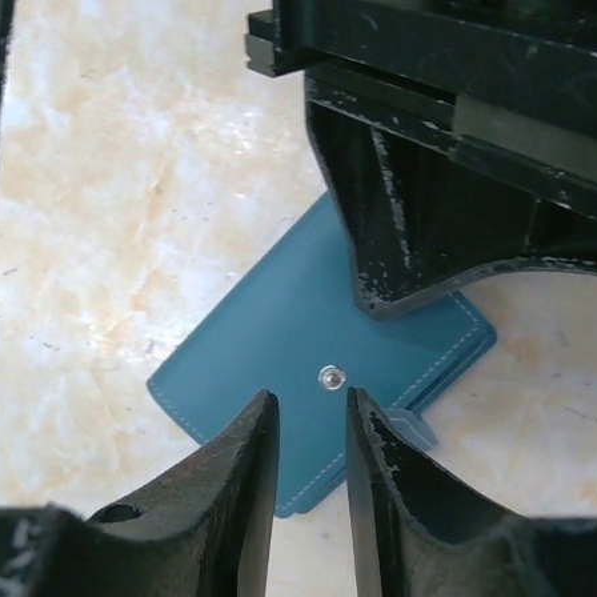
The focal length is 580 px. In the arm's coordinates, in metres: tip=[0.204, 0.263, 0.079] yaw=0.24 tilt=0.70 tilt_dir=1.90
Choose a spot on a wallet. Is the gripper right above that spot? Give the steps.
Wallet: pixel (289, 340)
Spot straight below the gripper: (324, 356)
Error right in the picture ≈ -0.012 m
Error up in the picture ≈ 0.005 m
Picture right, in the arm's axes = (cos(yaw), sin(yaw)) = (cos(0.24), sin(0.24)) = (0.971, 0.238)
Picture up, in the arm's axes = (-sin(yaw), cos(yaw)) = (-0.238, 0.971)
Move = error right × picture right + error up × picture up = -0.012 × (0.971, 0.238) + 0.005 × (-0.238, 0.971) = (-0.013, 0.002) m
New position = tip + move = (0.204, 0.263) + (-0.013, 0.002) = (0.191, 0.265) m
Length of the move = √((-0.013)² + 0.002²) = 0.013 m
Lined up (within 0.02 m)? 0.013 < 0.02, so yes
